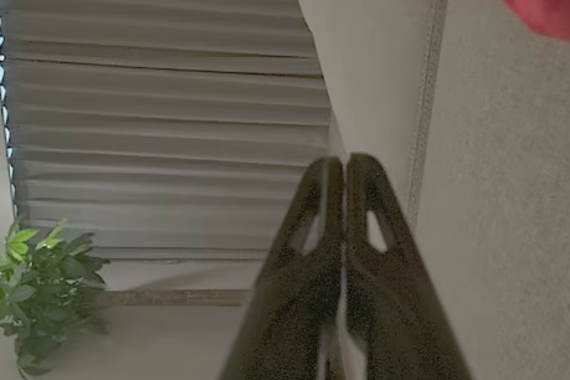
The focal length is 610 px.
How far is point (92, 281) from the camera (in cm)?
342.7
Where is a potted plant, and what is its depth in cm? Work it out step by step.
Pixel: (42, 283)
Endpoints: (6, 242), (71, 336)
Apparent size = √((71 - 6)² + (336 - 242)²) = 114 px
Real size ≈ 64.2 cm
Distance = focal length × real size / apparent size = 610 × 64.2 / 114 = 343.5 cm
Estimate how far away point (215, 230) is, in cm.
415.7
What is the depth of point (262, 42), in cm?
376.1
